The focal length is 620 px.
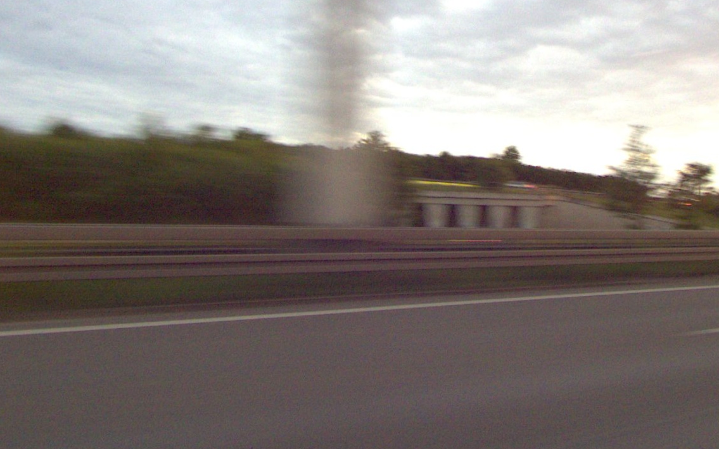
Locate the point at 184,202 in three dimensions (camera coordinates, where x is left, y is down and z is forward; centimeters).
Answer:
(1039, -125, 3859)

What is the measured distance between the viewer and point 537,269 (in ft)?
45.2

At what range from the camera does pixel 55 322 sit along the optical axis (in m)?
8.52

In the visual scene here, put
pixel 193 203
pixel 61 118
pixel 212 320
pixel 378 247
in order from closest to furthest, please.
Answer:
pixel 212 320 → pixel 378 247 → pixel 193 203 → pixel 61 118

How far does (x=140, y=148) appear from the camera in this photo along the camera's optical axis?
37945mm

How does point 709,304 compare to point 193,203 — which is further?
point 193,203

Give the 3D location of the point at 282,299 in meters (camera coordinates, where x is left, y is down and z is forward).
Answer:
(1.20, 1.15, 10.09)

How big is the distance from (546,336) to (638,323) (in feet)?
6.43

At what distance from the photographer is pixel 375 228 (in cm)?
1265

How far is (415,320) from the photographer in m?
8.84

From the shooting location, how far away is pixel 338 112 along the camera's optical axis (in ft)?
40.6

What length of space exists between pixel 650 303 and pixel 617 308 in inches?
40.0

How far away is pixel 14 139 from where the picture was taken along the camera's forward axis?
35.8 metres

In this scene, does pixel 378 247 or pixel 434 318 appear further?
pixel 378 247

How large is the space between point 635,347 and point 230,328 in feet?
16.3

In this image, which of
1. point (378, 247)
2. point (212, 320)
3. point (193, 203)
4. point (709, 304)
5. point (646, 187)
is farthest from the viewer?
point (646, 187)

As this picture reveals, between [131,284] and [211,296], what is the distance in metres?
2.10

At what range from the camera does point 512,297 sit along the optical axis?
11286 millimetres

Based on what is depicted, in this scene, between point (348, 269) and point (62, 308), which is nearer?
point (62, 308)

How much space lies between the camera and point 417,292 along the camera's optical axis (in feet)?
36.5

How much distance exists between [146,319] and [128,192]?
35.6m

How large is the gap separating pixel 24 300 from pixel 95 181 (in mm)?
28922

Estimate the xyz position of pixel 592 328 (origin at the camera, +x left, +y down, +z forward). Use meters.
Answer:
(-3.13, 1.35, 8.15)
